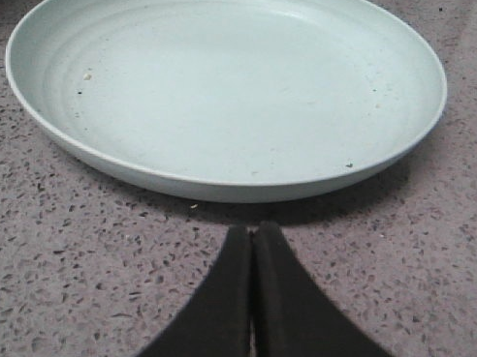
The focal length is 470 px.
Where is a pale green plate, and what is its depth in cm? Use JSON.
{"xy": [225, 74], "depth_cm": 25.3}
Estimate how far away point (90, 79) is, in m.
0.235
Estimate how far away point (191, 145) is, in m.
0.206
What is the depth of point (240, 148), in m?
0.208
